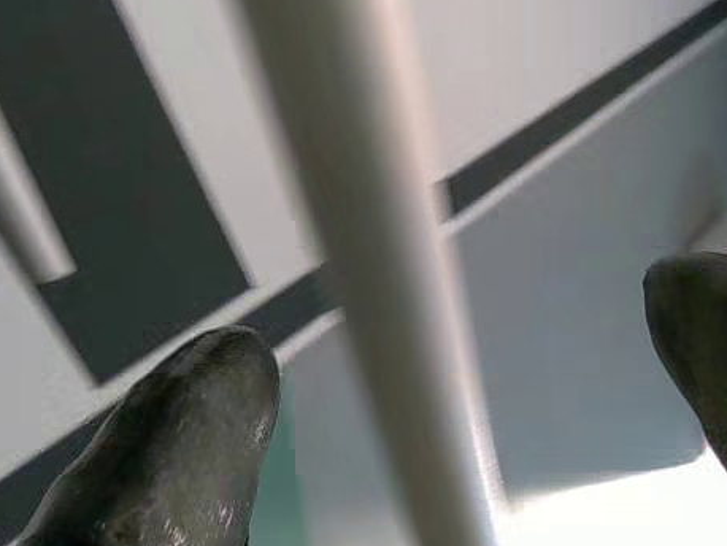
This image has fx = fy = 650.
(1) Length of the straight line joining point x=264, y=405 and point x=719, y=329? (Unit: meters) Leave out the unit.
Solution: 0.064
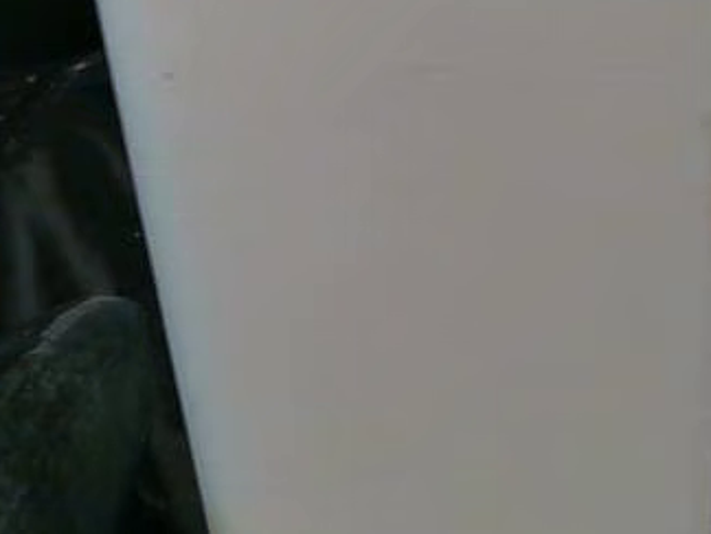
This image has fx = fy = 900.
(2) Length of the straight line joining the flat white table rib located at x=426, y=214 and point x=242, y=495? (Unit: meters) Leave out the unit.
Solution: 0.026
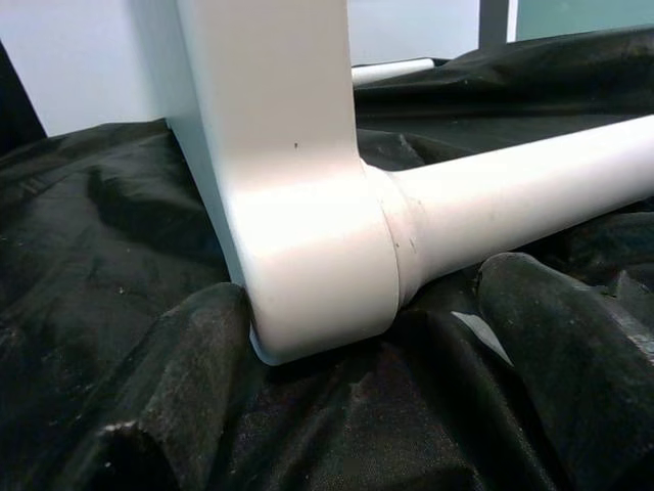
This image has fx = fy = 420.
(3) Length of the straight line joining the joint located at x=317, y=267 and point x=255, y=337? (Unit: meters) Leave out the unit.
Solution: 0.023
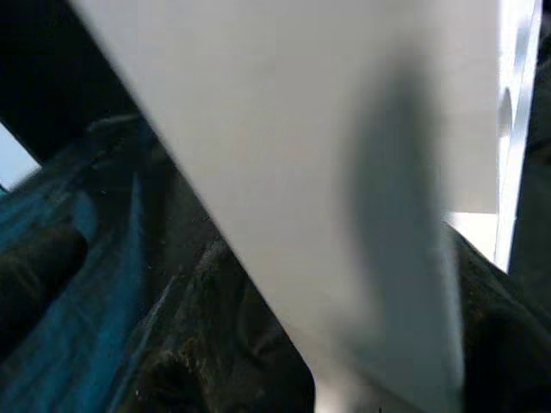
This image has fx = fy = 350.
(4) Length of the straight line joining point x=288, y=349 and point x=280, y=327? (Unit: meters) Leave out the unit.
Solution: 0.004
